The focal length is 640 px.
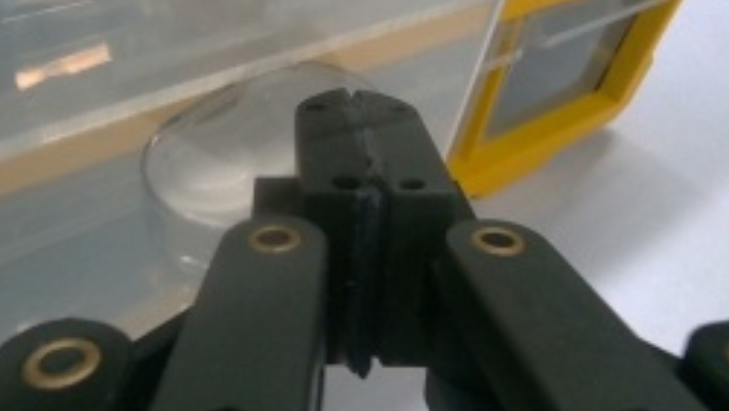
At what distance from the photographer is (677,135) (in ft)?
1.365

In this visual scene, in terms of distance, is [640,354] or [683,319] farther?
[683,319]

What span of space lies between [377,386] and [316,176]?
17.3 cm

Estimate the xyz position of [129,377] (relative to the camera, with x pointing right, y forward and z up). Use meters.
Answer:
(-0.024, 0.063, -0.018)

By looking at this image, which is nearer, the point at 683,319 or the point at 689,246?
the point at 683,319

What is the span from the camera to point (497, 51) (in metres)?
0.268

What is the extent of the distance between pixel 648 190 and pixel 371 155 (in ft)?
1.015

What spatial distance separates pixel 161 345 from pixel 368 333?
0.037 metres

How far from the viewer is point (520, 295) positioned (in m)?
0.075

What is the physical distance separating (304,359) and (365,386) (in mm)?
197

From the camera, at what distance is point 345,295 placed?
9.7cm

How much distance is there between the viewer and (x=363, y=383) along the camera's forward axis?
0.253 meters

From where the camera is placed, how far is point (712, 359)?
6.8 centimetres

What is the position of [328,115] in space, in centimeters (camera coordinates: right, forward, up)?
(-0.8, 12.7, 1.8)

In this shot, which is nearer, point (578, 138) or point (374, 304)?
point (374, 304)

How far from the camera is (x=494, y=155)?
331 millimetres

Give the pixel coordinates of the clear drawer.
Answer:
(126, 71)

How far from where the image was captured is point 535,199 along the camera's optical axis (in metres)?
0.350
